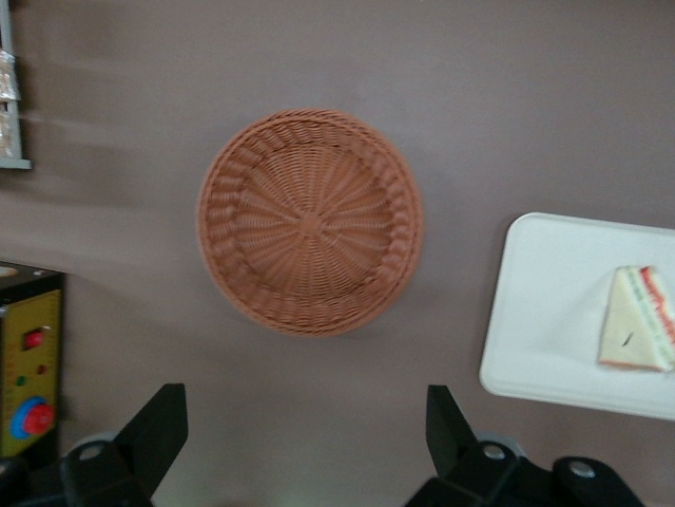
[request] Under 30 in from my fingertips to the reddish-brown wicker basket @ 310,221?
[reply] yes
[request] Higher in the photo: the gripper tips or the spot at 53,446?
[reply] the gripper tips
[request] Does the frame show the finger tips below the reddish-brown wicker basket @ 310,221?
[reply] yes
